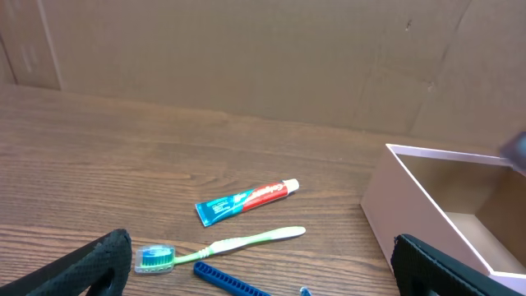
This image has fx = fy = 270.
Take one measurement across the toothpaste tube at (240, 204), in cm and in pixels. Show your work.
Physical span ≈ 14.3 cm
Endpoints: (199, 216), (298, 189)
Span in the image = sqrt((298 - 199)^2 + (216 - 189)^2) = 103 px
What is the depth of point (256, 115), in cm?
61.7
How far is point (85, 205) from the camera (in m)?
0.317
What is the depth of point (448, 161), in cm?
35.4
